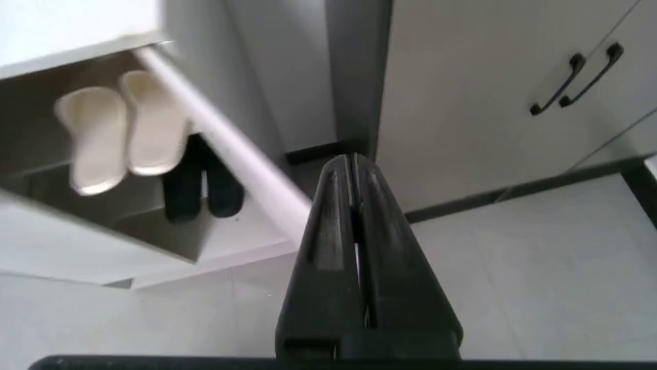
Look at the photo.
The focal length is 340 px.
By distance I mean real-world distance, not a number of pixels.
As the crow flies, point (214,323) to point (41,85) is 28.4 inches.
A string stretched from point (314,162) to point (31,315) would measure 40.0 inches.
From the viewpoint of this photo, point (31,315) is 41.0 inches away.
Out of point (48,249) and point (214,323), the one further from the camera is point (214,323).
